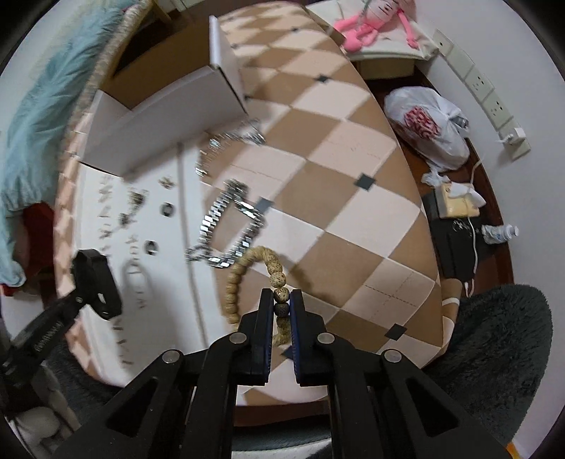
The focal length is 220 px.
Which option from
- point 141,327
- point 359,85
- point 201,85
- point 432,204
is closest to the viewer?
point 201,85

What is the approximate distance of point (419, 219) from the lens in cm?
14.5

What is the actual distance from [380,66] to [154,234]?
0.743 metres

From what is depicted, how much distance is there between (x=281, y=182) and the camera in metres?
0.170

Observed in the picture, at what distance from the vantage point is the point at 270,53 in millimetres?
188

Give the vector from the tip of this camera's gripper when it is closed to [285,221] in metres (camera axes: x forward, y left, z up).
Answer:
(0.037, -0.003, 0.051)

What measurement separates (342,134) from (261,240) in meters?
0.112

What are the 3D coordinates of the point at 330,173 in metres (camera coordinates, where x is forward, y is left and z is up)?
(0.163, -0.039, 0.053)

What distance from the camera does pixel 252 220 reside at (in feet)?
0.564

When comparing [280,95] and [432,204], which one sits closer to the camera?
[280,95]

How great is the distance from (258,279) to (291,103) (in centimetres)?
16.1

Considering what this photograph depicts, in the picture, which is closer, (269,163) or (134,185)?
(269,163)

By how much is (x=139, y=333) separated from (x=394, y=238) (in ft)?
0.877

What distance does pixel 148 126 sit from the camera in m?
0.152

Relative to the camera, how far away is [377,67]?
0.468 m

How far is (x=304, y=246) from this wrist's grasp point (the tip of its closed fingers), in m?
0.048

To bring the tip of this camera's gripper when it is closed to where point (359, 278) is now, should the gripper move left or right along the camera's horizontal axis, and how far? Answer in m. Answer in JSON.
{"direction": "right", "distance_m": 0.057}

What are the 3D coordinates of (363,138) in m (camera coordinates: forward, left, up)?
(0.159, -0.070, 0.085)

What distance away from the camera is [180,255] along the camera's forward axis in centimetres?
18.3

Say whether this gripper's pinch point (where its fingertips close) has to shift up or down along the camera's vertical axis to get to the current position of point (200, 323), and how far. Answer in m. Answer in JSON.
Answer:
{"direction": "down", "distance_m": 0.037}

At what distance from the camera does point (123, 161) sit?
18.5 centimetres

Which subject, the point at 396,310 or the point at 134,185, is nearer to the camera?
the point at 396,310

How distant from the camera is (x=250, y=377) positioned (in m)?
0.061

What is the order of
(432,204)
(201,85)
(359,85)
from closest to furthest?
(201,85) < (359,85) < (432,204)

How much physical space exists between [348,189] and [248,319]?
0.392 feet

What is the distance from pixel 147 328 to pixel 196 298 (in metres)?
0.081

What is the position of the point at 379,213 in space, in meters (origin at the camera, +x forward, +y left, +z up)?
(0.152, -0.075, 0.020)
